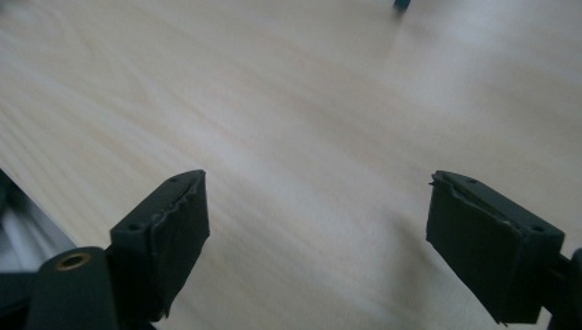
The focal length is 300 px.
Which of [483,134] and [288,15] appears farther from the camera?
[288,15]

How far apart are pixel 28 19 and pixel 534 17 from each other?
31.2 cm

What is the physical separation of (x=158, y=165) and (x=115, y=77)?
67 millimetres

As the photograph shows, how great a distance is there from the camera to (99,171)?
13.4 centimetres

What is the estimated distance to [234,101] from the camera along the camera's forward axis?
15.2 centimetres

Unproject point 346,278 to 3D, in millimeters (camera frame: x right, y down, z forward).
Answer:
(21, 42, 110)

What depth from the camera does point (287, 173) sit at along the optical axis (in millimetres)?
132

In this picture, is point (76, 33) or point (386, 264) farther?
point (76, 33)

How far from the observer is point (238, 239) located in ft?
0.39

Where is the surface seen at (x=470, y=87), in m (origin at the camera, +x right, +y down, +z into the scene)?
(0.092, -0.040, 0.152)

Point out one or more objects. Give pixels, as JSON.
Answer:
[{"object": "book", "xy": [401, 4]}]

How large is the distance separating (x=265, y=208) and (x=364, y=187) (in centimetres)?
4.3

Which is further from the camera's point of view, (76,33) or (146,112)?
(76,33)

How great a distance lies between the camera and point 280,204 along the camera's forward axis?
0.411 ft

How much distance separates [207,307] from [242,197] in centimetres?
4.4

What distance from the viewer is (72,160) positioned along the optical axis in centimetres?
13.8

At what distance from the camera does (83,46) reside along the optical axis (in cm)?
17.7

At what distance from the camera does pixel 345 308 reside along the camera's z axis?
0.346 feet
